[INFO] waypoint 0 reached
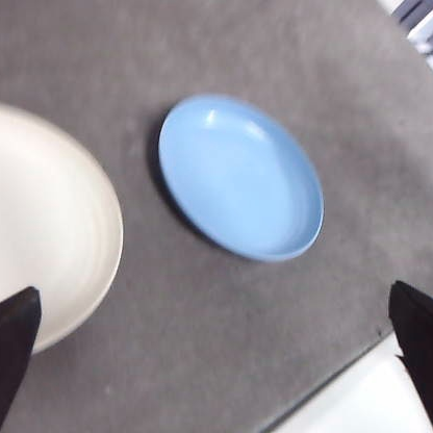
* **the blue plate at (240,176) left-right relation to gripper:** right
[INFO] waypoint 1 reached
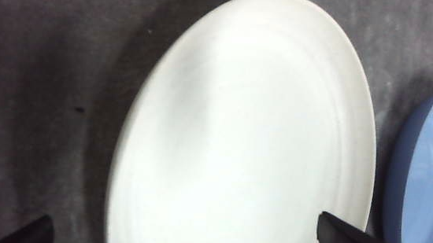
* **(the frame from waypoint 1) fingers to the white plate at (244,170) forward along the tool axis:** 3.2 inches
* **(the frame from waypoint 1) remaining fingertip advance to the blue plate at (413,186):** 8.0 inches
